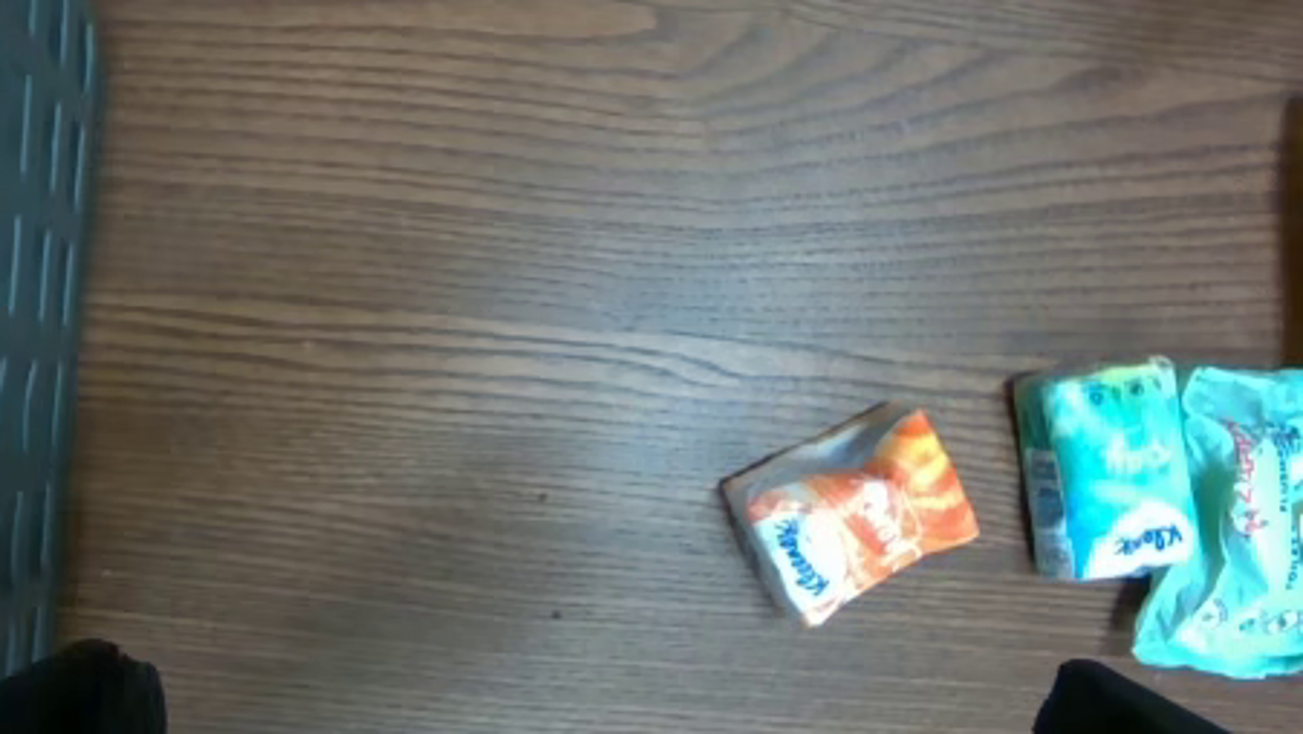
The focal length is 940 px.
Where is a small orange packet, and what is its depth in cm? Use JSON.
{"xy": [853, 504], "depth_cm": 31.7}
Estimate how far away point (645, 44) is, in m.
0.350
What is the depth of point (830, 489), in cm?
31.8
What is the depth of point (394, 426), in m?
0.335
